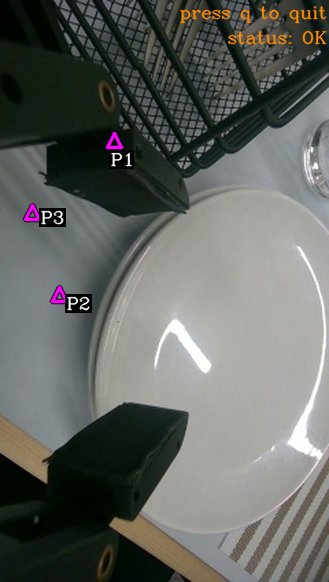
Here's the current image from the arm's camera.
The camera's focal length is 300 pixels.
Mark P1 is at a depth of 6.8 centimetres.
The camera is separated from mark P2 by 14.6 centimetres.
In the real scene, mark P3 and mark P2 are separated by 4.1 centimetres, point to point.
